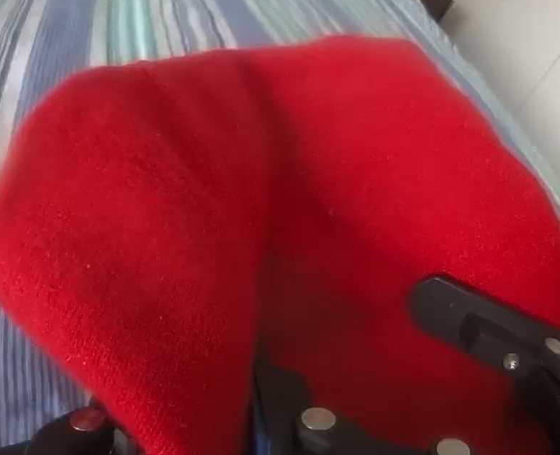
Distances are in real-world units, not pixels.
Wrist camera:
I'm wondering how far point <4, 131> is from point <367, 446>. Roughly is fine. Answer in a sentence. I get 28 cm.
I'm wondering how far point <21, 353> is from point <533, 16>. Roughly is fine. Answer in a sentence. I get 173 cm.
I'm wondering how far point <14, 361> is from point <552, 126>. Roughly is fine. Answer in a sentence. I get 153 cm.
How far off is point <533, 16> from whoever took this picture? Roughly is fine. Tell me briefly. 129 cm, roughly.
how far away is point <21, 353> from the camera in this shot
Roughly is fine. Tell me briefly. 18 cm from the camera.
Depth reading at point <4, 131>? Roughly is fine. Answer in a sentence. Its depth is about 25 cm.
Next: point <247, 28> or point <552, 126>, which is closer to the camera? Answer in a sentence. The closer one is point <247, 28>.
